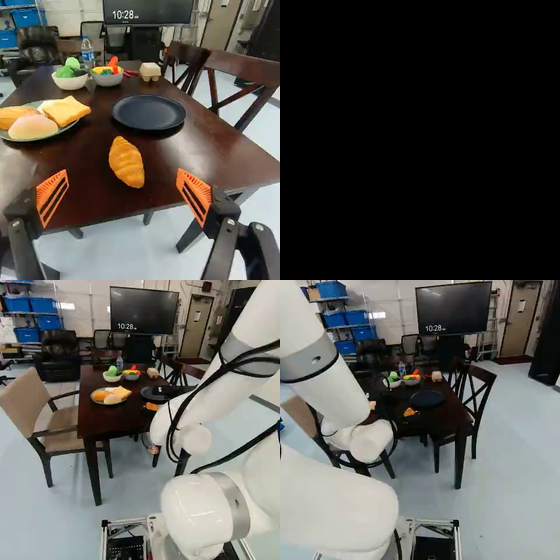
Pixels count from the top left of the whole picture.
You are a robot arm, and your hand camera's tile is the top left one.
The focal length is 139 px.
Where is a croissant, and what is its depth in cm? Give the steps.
Position in the image: (126, 163)
Edges: (108, 162), (142, 162)
Apparent size = 142 - 108 = 34 px
Real size ≈ 7.0 cm
Distance = focal length × real size / apparent size = 139 × 7.0 / 34 = 28.6 cm
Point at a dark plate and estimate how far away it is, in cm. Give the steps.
Position in the image: (148, 113)
Edges: (111, 110), (185, 116)
Apparent size = √((185 - 111)² + (116 - 110)²) = 74 px
Real size ≈ 24.6 cm
Distance = focal length × real size / apparent size = 139 × 24.6 / 74 = 46.2 cm
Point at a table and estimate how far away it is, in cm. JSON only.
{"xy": [88, 199], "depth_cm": 25.6}
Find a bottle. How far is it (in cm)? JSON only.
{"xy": [88, 53], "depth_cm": 63.9}
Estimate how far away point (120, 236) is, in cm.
82.1
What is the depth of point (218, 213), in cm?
10.9
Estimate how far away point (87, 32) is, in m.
2.391
